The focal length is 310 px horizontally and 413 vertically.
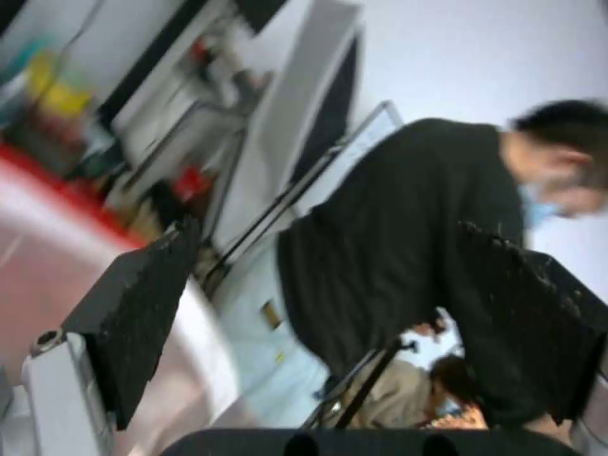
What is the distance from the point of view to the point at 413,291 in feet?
2.255

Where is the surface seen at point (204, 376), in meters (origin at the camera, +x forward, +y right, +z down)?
(0.268, -0.088, 0.098)

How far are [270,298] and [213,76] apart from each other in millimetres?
1251

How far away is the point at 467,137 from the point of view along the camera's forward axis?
2.208 feet

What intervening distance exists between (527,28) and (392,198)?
230.0cm

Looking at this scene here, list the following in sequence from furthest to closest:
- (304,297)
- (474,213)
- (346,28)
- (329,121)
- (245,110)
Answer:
(245,110) > (329,121) > (346,28) > (304,297) > (474,213)

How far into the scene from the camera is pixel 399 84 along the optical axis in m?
2.286

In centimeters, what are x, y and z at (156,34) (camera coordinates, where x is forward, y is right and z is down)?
(102.7, -50.4, -49.6)

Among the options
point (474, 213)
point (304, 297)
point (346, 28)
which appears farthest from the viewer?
point (346, 28)

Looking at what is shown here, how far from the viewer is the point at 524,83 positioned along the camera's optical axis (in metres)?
2.211

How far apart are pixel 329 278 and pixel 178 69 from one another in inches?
46.05

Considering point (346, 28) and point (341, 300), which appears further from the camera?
point (346, 28)

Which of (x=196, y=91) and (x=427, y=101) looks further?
(x=427, y=101)

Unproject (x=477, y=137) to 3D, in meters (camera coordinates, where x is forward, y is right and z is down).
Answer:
(0.668, 0.383, -0.151)

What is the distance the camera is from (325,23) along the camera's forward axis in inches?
51.73

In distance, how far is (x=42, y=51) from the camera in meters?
0.700

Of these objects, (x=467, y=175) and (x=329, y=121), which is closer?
(x=467, y=175)

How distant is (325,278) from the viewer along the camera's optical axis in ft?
2.344

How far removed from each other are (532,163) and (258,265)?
2.145 feet

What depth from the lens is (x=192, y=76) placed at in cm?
150.4

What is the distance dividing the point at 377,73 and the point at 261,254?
1.872 m

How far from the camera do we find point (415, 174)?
66.4 cm

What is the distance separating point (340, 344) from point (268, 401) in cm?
20.7
